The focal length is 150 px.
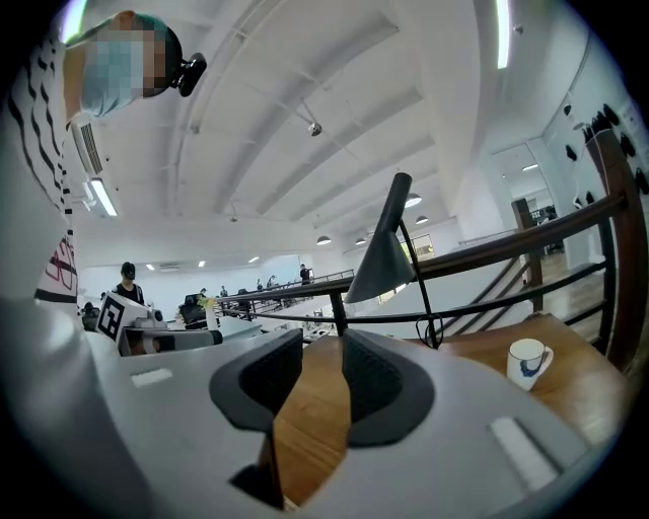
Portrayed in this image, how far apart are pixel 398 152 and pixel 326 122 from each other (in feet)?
7.67

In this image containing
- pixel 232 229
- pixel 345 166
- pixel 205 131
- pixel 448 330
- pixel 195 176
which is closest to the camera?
pixel 448 330

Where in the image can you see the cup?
(527, 362)

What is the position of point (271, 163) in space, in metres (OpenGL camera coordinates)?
(-1.236, 2.326, -3.443)

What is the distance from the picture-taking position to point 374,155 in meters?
3.72

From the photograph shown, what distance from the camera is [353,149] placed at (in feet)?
11.27

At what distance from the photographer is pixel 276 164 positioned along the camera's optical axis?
11.577ft

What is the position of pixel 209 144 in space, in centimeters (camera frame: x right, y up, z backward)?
(-223.2, 224.5, -227.7)

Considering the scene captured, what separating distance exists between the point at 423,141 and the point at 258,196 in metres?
5.22

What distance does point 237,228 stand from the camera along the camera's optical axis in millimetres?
5228

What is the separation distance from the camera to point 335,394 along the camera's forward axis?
349mm

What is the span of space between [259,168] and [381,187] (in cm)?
409.5

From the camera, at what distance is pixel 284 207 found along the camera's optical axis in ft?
18.28

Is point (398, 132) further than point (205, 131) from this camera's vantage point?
Yes

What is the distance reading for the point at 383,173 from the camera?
4310 millimetres

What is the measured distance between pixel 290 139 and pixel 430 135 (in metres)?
3.64

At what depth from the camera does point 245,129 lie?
2305mm

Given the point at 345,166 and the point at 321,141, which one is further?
the point at 345,166
